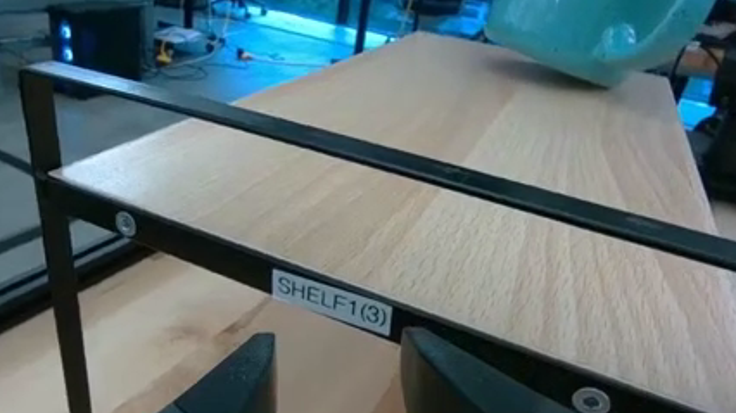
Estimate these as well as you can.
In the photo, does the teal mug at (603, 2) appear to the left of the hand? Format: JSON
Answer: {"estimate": false}
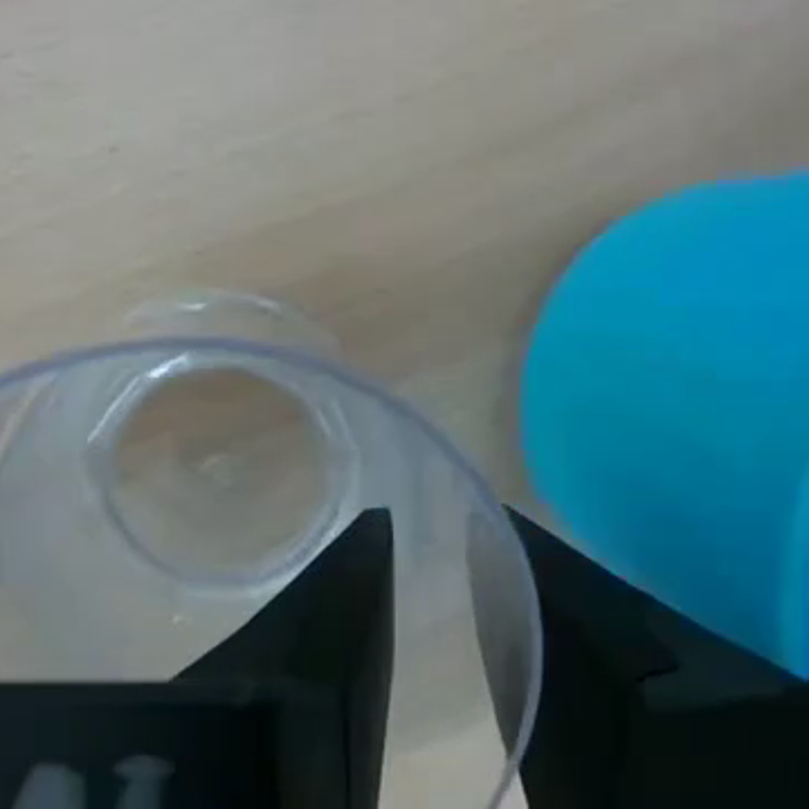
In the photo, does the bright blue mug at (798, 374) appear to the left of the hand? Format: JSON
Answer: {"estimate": false}
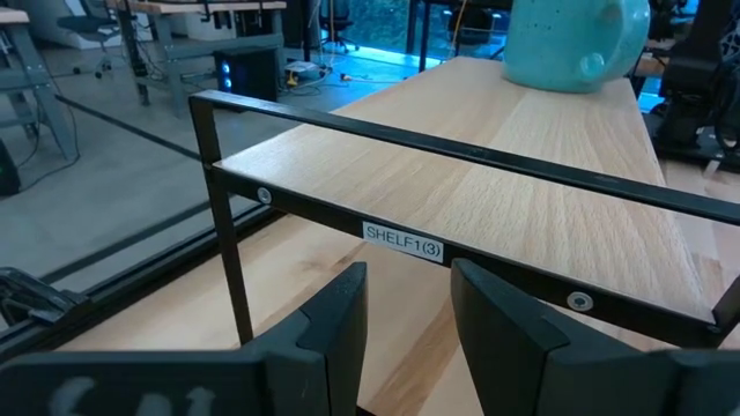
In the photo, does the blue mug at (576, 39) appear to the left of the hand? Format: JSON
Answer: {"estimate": false}
